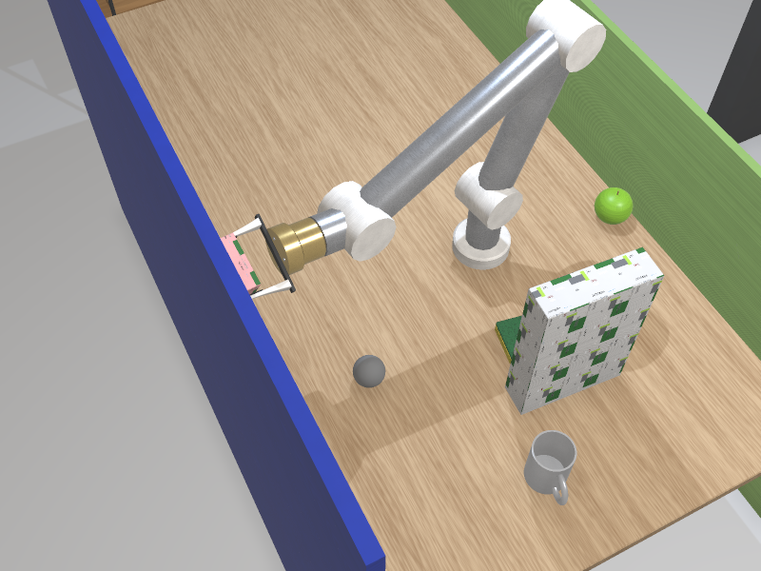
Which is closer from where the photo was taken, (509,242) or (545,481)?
(545,481)

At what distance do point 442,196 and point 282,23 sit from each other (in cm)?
64.7

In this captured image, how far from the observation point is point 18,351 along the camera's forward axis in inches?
92.59

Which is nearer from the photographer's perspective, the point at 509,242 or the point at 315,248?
the point at 315,248

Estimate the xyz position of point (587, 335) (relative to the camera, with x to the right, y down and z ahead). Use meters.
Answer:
(0.319, 0.077, 1.380)

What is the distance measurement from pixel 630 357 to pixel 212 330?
29.19 inches

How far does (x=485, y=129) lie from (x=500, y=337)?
40.3cm

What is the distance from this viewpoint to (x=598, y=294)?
51.39 inches

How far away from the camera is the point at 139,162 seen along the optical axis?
1.397 metres

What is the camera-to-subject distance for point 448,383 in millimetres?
1560

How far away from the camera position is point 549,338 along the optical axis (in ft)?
4.367

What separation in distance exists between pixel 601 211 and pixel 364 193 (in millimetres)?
594

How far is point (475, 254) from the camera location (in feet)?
5.508

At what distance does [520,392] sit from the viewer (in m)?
1.488

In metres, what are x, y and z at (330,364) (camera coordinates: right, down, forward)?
(-0.088, 0.139, 1.581)

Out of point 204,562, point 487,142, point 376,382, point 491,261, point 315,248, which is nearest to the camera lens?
point 315,248

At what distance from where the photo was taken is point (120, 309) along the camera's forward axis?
95.64 inches
